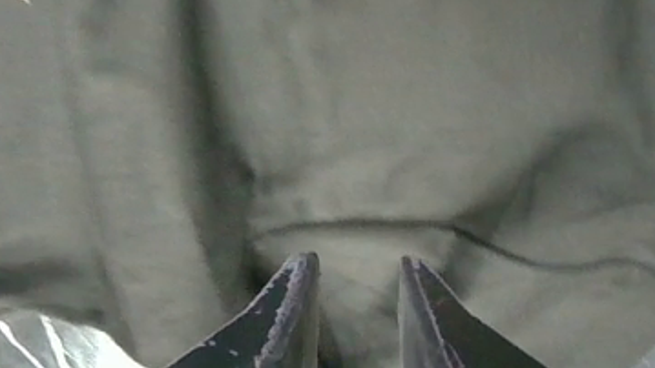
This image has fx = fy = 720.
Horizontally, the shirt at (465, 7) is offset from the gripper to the right.
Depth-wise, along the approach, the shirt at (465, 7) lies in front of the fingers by 8.2 cm.
